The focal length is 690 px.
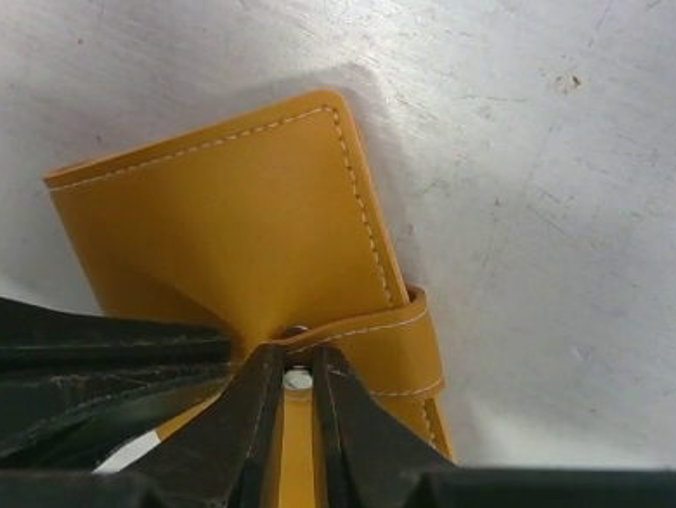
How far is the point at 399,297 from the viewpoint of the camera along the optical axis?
0.145 metres

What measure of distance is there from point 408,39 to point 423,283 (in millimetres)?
53

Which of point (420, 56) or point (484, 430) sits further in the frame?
point (484, 430)

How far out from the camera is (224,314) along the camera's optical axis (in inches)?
6.09

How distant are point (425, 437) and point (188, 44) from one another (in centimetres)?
10.3

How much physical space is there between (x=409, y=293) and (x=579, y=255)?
0.037 metres

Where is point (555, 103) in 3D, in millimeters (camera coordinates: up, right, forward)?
(28, 41, 131)

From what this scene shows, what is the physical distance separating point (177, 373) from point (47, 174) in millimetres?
57

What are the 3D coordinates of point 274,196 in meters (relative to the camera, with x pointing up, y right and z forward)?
(0.012, -0.013, 0.142)

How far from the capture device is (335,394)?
109 mm

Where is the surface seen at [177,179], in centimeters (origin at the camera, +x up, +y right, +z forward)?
(1.6, -3.4, 14.6)

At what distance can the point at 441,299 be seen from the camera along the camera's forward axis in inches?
6.10

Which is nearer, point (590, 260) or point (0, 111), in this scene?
point (590, 260)

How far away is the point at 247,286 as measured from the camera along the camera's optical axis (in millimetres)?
151

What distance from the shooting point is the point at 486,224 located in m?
0.145

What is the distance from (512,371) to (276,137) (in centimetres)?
7.6

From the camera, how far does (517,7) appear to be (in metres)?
0.126

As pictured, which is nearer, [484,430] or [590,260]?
[590,260]

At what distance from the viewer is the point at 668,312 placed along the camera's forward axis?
143mm

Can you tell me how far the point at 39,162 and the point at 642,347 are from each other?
147 mm

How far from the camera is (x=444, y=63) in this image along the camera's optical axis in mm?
133
